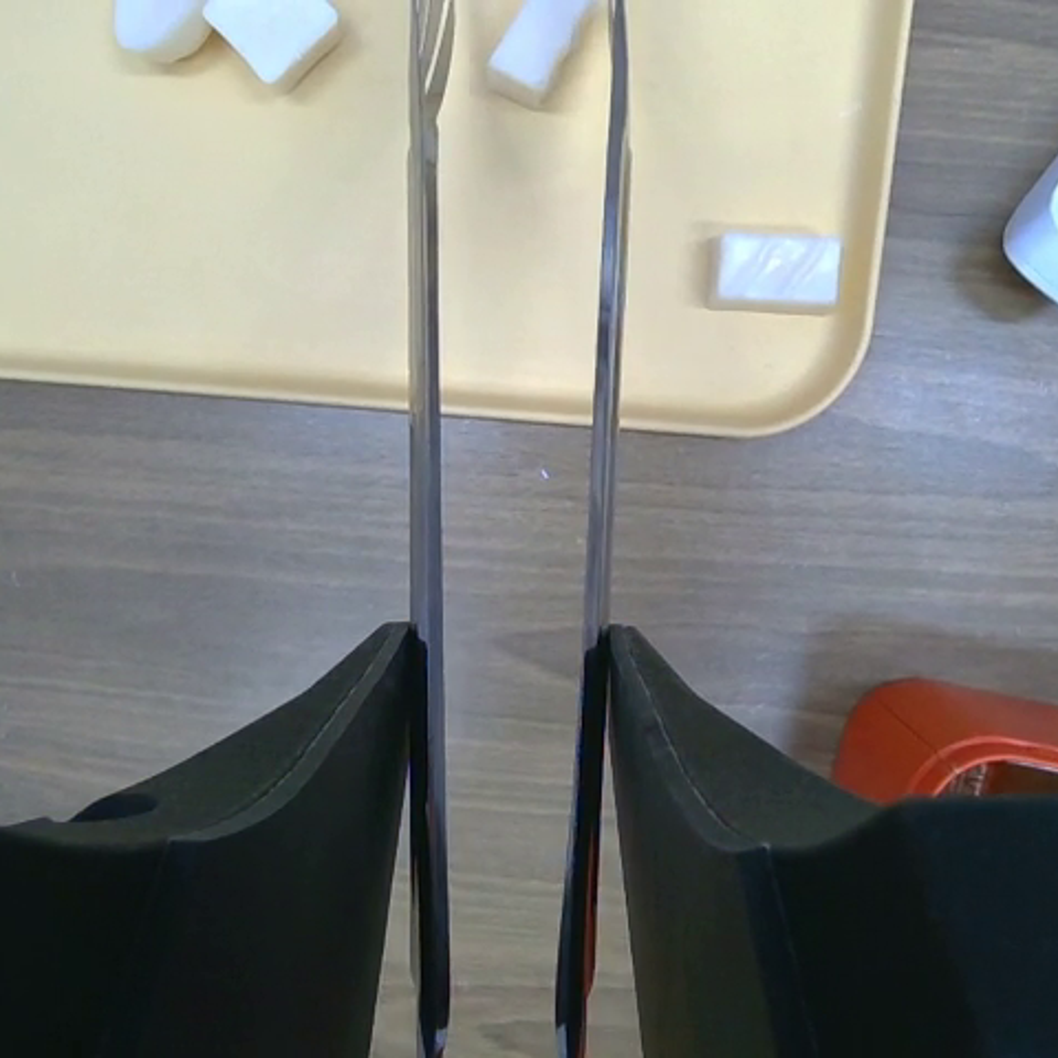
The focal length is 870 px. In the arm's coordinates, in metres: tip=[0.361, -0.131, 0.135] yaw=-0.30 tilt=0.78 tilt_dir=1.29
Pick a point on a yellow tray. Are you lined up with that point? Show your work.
Yellow tray: pixel (62, 210)
Spot straight below the gripper: (533, 561)
Gap right in the picture ~ -0.141 m
Gap up in the picture ~ 0.107 m
Picture right, in the arm's axes = (cos(yaw), sin(yaw)) = (cos(-0.30), sin(-0.30)) = (0.955, -0.296)
Picture up, in the arm's axes = (-sin(yaw), cos(yaw)) = (0.296, 0.955)
Move = gap right * picture right + gap up * picture up = -0.141 * (0.955, -0.296) + 0.107 * (0.296, 0.955) = (-0.103, 0.144) m
Target = tip + move = (0.361, -0.131) + (-0.103, 0.144) = (0.258, 0.013) m
Length of the move = sqrt((-0.103)**2 + 0.144**2) = 0.177 m
Lined up (within 0.02 m)? 0.177 >= 0.02, so no
